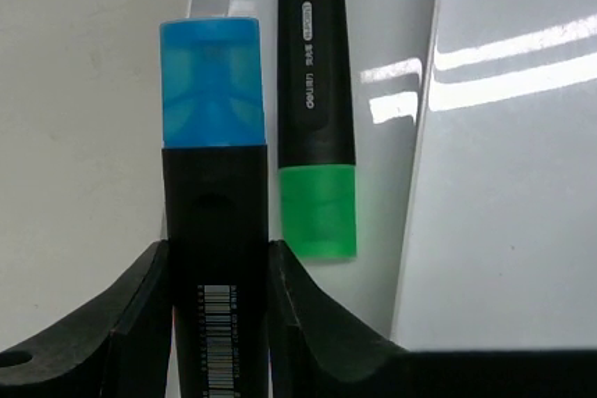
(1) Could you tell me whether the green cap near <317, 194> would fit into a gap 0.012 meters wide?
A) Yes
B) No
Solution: B
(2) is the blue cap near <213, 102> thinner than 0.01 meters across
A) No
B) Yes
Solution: A
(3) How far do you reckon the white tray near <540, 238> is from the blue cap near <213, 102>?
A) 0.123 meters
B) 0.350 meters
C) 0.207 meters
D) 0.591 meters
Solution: A
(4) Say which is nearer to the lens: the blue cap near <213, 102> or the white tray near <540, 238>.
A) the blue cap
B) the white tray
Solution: A
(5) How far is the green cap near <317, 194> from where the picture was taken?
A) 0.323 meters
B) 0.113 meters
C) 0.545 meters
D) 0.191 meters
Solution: D
